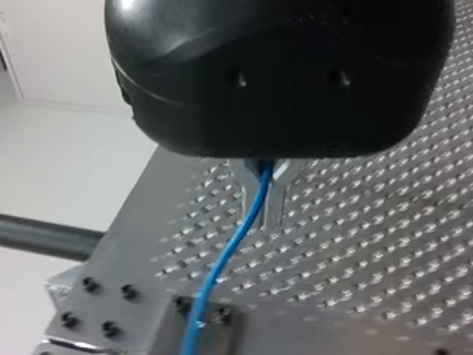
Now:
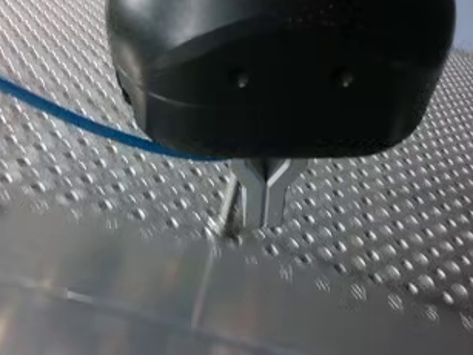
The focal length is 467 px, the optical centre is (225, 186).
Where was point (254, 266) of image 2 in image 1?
out of view
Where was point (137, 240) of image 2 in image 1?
out of view
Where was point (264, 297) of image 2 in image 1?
out of view
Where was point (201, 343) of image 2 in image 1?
out of view
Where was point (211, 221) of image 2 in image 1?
out of view
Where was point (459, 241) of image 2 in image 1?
out of view
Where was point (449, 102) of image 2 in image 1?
out of view
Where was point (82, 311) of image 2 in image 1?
out of view
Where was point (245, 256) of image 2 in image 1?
out of view
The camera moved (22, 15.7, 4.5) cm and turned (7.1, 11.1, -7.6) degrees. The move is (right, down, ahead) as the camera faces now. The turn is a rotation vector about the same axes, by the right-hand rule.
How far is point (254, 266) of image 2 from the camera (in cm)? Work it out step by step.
Same point in image 1: out of view, so can't triangulate
Depth by eye ≈ 25.2 cm
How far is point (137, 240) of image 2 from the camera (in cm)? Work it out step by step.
Same point in image 1: out of view, so can't triangulate
Depth by eye ≈ 25.1 cm
